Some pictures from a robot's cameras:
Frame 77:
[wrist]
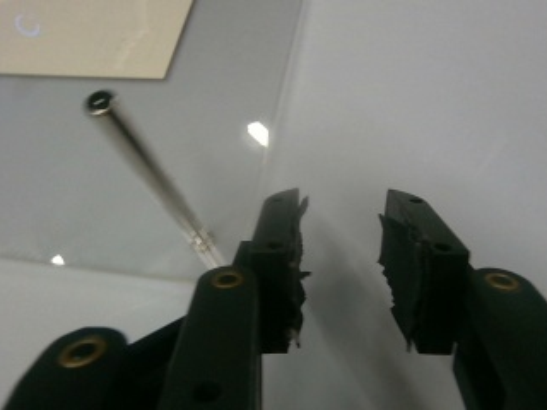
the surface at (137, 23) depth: 8 inches.
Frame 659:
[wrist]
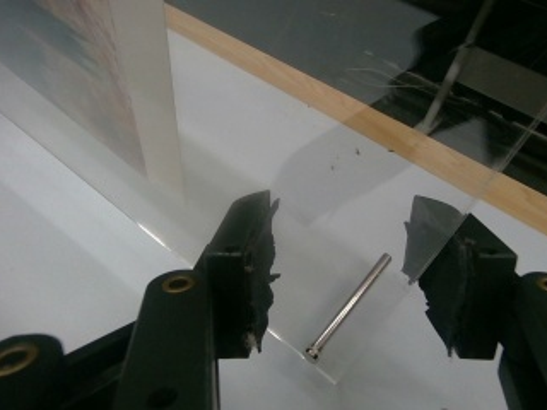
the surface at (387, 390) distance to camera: 7 inches.
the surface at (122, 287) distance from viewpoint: 7 inches.
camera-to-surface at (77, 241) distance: 8 inches.
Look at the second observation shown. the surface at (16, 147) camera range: 10 inches.
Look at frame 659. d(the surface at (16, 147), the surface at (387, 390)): 10 inches.
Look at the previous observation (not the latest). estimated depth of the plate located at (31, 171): 6 inches.
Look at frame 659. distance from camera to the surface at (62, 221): 8 inches.
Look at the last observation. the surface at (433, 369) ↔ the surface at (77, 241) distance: 8 inches.
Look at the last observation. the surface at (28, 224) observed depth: 8 inches.
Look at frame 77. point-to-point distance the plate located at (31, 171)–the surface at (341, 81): 5 inches.
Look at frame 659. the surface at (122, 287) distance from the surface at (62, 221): 2 inches.
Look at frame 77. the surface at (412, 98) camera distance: 6 inches.
